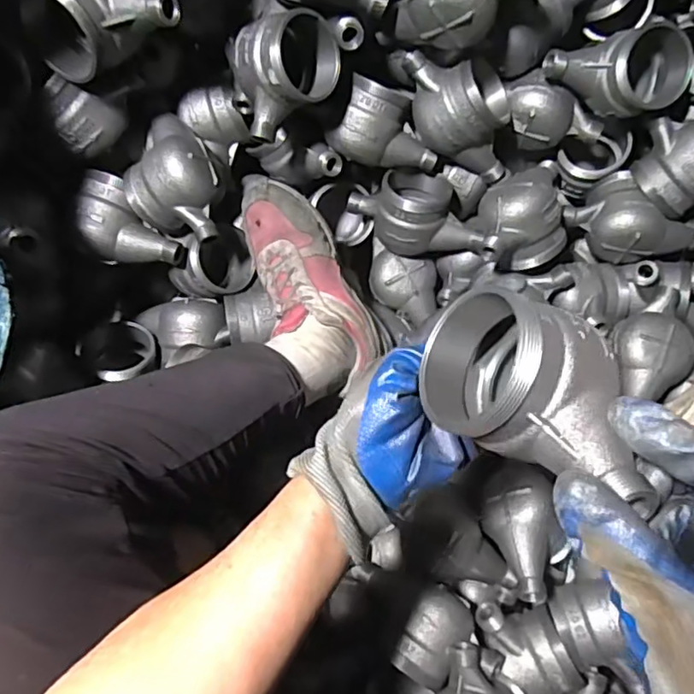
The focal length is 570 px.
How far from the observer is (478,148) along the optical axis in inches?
24.39

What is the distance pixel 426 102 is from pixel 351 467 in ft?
1.367

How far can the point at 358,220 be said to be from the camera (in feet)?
2.439

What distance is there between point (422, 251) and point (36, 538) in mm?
481

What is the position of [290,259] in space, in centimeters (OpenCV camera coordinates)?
(-5.6, -8.6, 56.3)

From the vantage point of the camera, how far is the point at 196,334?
638mm

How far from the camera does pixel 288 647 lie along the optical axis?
301mm

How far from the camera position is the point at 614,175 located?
64.7cm

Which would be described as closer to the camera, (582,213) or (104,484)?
(104,484)

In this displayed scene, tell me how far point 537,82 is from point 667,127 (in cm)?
13.9

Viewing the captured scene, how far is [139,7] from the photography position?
1.518 ft

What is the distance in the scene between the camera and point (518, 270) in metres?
0.637

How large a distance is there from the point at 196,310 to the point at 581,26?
0.540 m

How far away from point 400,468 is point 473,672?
28.8 centimetres

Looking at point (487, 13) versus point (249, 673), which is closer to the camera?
point (249, 673)

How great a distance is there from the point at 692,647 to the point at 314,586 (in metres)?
0.178

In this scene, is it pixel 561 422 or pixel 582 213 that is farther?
pixel 582 213

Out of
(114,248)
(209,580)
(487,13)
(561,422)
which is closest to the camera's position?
(561,422)

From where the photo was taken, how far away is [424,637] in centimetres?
52.9

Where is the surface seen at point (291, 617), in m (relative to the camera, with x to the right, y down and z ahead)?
(-0.029, 0.143, 0.302)

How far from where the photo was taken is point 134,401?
0.377 meters

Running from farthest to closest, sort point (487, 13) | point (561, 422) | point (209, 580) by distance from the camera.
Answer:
1. point (487, 13)
2. point (209, 580)
3. point (561, 422)

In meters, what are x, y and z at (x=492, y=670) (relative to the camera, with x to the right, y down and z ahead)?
(0.132, 0.294, 0.519)
